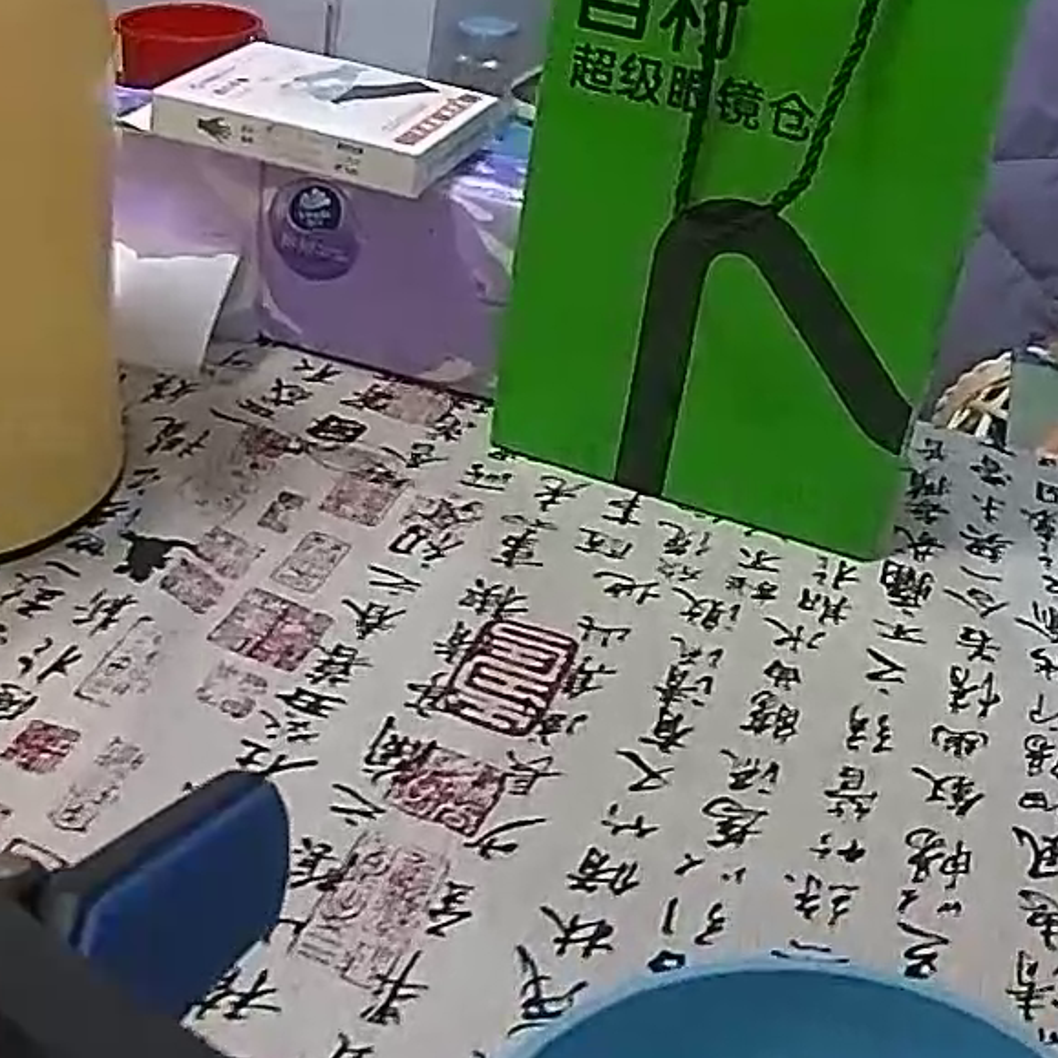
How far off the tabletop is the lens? 30.1 cm
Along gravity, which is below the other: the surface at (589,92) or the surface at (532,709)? the surface at (532,709)
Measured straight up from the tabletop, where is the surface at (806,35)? 20.1 cm
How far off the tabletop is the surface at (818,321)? 9.5 cm
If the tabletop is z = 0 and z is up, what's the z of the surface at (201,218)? 6.3 cm
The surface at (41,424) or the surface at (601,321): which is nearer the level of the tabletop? the surface at (41,424)
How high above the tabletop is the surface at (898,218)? 14.3 cm
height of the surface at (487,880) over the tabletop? 0.0 cm
